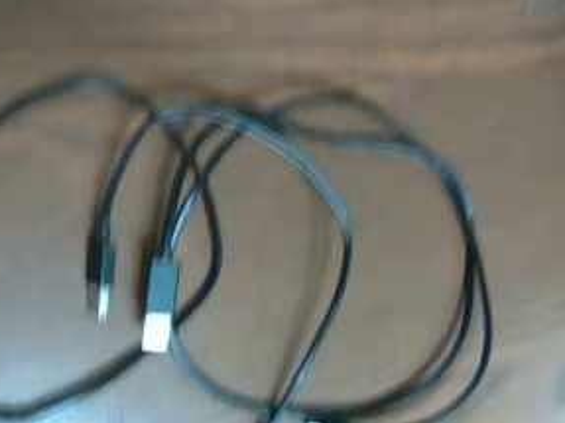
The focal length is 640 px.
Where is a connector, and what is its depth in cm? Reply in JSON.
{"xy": [162, 276], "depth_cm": 29.3}
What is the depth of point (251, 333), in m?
0.33
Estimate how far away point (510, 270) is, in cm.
40.2
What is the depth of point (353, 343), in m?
0.35
